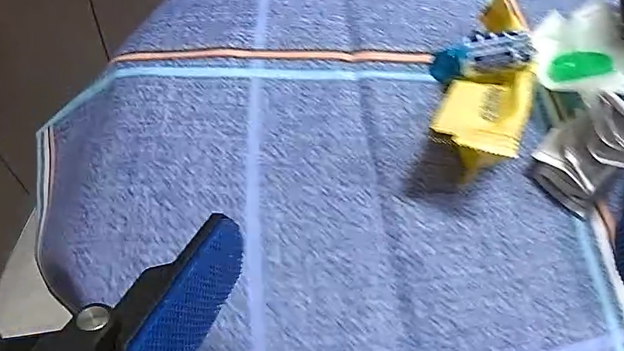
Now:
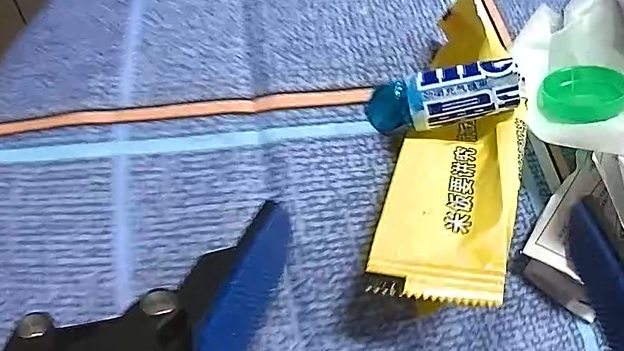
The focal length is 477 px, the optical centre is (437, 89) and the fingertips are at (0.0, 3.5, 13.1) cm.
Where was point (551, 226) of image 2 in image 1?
[553, 144]
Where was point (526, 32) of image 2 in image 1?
[542, 27]
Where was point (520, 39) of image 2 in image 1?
[537, 31]
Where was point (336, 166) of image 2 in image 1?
[408, 96]
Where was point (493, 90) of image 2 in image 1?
[515, 48]
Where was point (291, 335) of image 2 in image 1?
[370, 192]
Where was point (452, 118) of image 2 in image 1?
[487, 68]
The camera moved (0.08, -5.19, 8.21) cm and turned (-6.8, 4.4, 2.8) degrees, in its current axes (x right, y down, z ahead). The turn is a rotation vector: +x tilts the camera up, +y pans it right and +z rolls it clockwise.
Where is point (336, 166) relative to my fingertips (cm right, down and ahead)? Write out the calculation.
Match in image 1: (408, 96)
Lens distortion: small
Corrected for the turn = (408, 96) rotated by (6.8, -4.4, -2.8) degrees = (370, 41)
Shift in y = 41 - 166 = -125 px
Pixels from centre = 41 - 89 = -48 px
Depth = (focal length × move down - pixels from centre × move ahead) / shift = (477 × (-5.19) - (-48) × 8.21) / (-125) = (-2475.63 - (-394.08)) / (-125) = -2081.55 / (-125) = 16.7 cm
Right of the camera = (x - centre x) × depth / focal length = (336 - 437) × 16.7 / 477 = -3.5 cm
Down from the camera = (y - centre y) × depth / focal length = (166 - 89) × 16.7 / 477 = 2.7 cm
From the fingertips = (right, down, depth) - fingertips = (-3.5, 2.7, 16.7) - (0.0, 3.5, 13.1) = (-3.5, -0.8, 3.6) cm
If I closed now, would that point be between the fingertips? no
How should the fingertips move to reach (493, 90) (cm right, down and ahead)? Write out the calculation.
Match in image 1: (515, 48)
Lens distortion: small
Corrected for the turn = (515, 48) rotated by (6.8, -4.4, -2.8) degrees = (475, -12)
Shift in y = -12 - 90 = -102 px
Pixels from centre = -12 - 89 = -101 px
Depth = (focal length × move down - pixels from centre × move ahead) / shift = (477 × (-5.19) - (-101) × 8.21) / (-102) = (-2475.63 - (-829.21)) / (-102) = -1646.42 / (-102) = 16.1 cm
Right of the camera = (x - centre x) × depth / focal length = (493 - 437) × 16.1 / 477 = 1.9 cm
Down from the camera = (y - centre y) × depth / focal length = (90 - 89) × 16.1 / 477 = 0.0 cm
From the fingertips = (right, down, depth) - fingertips = (1.9, 0.0, 16.1) - (0.0, 3.5, 13.1) = (1.9, -3.5, 3.0) cm
If I closed now, would that point be between the fingertips? no
